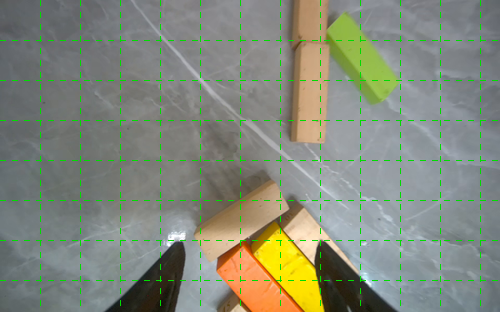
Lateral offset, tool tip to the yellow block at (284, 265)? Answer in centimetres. 2.9 centimetres to the right
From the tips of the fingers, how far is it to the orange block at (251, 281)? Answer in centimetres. About 6.5 centimetres
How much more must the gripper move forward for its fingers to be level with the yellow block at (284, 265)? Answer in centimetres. About 2.8 centimetres
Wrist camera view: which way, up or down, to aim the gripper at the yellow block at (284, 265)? Down
